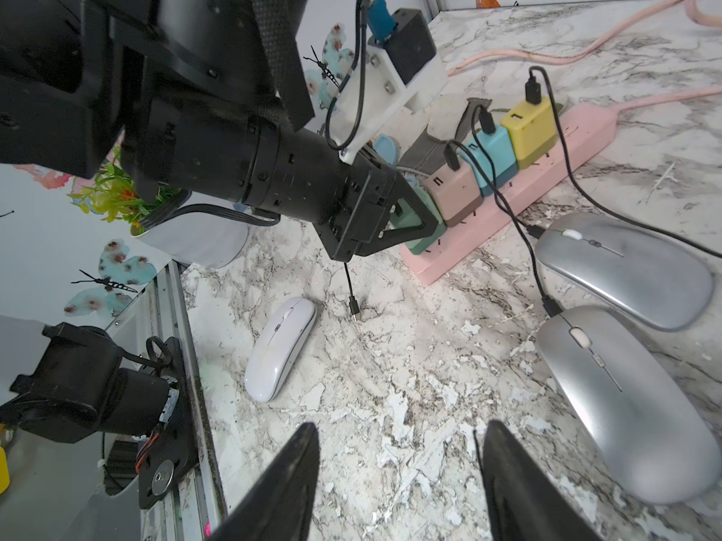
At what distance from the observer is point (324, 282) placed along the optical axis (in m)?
0.385

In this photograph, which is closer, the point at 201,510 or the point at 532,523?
the point at 532,523

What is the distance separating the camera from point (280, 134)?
0.543 feet

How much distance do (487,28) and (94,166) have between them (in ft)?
1.886

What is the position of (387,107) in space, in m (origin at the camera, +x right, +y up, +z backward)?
(0.020, 0.105, -0.208)

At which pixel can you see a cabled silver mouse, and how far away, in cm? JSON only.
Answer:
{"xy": [622, 403], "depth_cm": 16.7}

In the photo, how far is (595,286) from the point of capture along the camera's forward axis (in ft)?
0.670

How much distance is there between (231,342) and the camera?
422 mm

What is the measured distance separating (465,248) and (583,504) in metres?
0.194

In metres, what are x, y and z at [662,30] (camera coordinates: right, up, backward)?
(0.331, 0.246, -0.297)

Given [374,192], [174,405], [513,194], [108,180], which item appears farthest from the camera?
[108,180]

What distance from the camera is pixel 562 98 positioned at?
32.3 centimetres

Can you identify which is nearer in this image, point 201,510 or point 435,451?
point 435,451

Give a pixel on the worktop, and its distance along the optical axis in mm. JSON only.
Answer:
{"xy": [402, 355], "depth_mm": 280}

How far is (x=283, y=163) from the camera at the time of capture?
6.64 inches

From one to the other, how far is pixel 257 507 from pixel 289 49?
0.146 m

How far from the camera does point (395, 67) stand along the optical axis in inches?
7.63

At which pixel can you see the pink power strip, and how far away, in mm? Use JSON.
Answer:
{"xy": [585, 126], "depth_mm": 260}

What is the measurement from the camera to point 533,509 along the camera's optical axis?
0.201ft

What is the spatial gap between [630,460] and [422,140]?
37.7 cm
